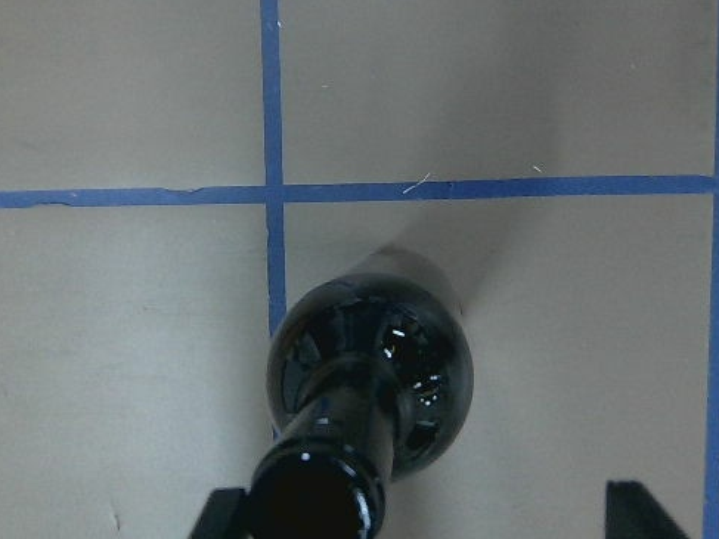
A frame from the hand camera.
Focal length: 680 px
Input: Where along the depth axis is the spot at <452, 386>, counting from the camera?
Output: 8.6 inches
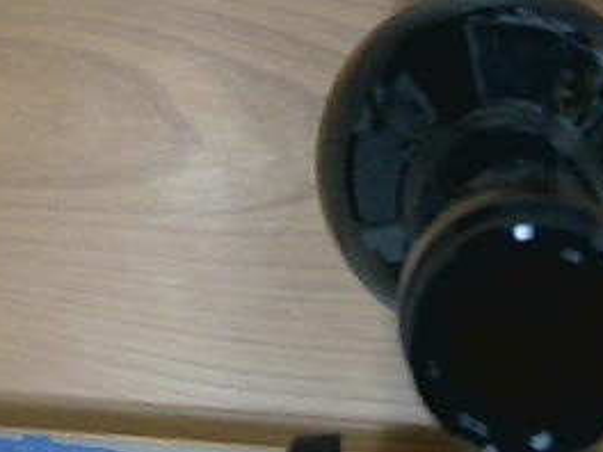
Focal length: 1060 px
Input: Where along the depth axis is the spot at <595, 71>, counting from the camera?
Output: 7.7 inches
